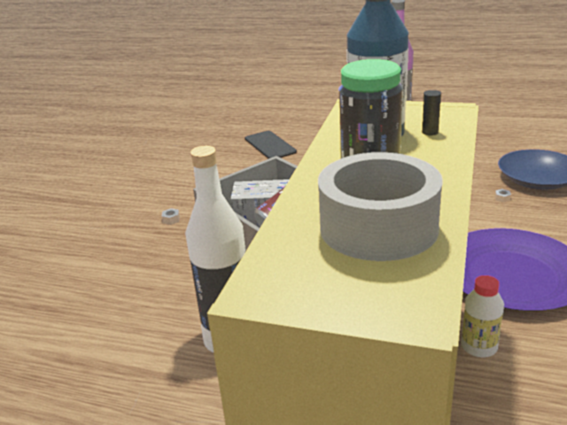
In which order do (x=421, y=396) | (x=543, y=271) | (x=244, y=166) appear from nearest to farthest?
(x=421, y=396) → (x=543, y=271) → (x=244, y=166)

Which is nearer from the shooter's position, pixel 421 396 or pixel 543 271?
pixel 421 396

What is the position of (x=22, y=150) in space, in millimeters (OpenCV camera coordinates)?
(-675, -162, 1580)

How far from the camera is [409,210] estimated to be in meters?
0.48

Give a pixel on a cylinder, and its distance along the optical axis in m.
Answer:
[431, 112], 0.689 m

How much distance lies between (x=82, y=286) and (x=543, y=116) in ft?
3.79

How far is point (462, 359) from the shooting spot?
33.30 inches

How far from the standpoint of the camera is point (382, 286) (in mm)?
470

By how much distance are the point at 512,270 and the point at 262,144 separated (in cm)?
68.6

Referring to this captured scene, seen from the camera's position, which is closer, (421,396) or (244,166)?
(421,396)

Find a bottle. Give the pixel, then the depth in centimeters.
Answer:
(483, 318), 81.4 centimeters

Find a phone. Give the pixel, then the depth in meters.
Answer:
(270,144), 1.483 meters

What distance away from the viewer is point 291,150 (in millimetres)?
1444

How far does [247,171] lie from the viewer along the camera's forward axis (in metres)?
1.23

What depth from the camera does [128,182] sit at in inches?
54.13

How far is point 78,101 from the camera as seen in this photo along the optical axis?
6.180 ft

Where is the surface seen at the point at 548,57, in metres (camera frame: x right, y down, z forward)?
(0.812, -0.473, 1.926)

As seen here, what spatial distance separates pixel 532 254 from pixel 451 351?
696 millimetres

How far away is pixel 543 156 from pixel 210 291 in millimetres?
827

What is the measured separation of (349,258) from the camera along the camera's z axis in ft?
1.65
